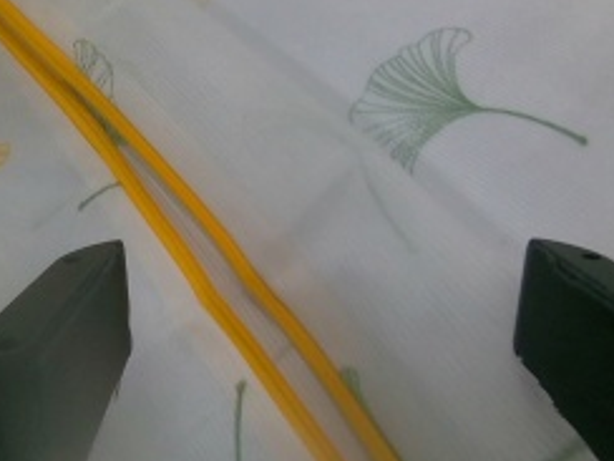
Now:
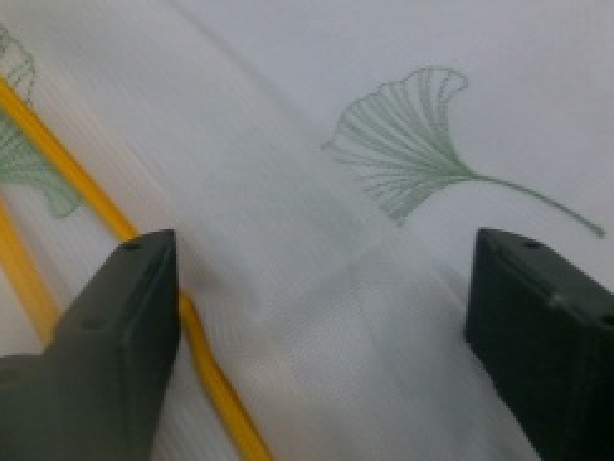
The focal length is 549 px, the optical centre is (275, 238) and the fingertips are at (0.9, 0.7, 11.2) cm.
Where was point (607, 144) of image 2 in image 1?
[596, 68]
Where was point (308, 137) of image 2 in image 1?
[335, 108]
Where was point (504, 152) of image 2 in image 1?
[504, 86]
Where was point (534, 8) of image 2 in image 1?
out of view
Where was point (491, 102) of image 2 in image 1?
[494, 48]
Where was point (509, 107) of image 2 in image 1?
[509, 50]
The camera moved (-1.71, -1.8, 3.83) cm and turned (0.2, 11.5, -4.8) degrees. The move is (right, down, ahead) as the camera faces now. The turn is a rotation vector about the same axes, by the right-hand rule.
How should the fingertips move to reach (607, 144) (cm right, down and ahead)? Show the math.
Same point in image 1: (596, 68)
Lens distortion: small
With the camera's turn undone = (596, 68) rotated by (-0.2, -11.5, 4.8) degrees = (473, 106)
Parallax in x = 473 - 607 = -134 px
Pixels from centre = 473 - 275 = 198 px
Depth = (focal length * move right - pixels from centre * move ahead) / parallax = (549 * (-1.71) - 198 * 3.83) / (-134) = (-938.79 - 758.34) / (-134) = -1697.13 / (-134) = 12.7 cm
Right of the camera = (x - centre x) * depth / focal length = (607 - 275) * 12.7 / 549 = 7.7 cm
Down from the camera = (y - centre y) * depth / focal length = (144 - 238) * 12.7 / 549 = -2.2 cm
From the fingertips = (right, down, depth) - fingertips = (7.7, -2.2, 12.7) - (0.9, 0.7, 11.2) = (6.8, -2.9, 1.5) cm
Between the fingers? no
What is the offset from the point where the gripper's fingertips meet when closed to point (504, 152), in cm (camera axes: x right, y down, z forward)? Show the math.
Same point in image 1: (504, 86)
Lens distortion: small
With the camera's turn undone = (504, 86) rotated by (-0.2, -11.5, 4.8) degrees = (394, 111)
Parallax in x = 394 - 504 = -110 px
Pixels from centre = 394 - 275 = 119 px
Depth = (focal length * move right - pixels from centre * move ahead) / parallax = (549 * (-1.71) - 119 * 3.83) / (-110) = (-938.79 - 455.77) / (-110) = -1394.56 / (-110) = 12.7 cm
Right of the camera = (x - centre x) * depth / focal length = (504 - 275) * 12.7 / 549 = 5.3 cm
Down from the camera = (y - centre y) * depth / focal length = (152 - 238) * 12.7 / 549 = -2.0 cm
From the fingertips = (right, down, depth) - fingertips = (5.3, -2.0, 12.7) - (0.9, 0.7, 11.2) = (4.4, -2.7, 1.5) cm
Between the fingers? no
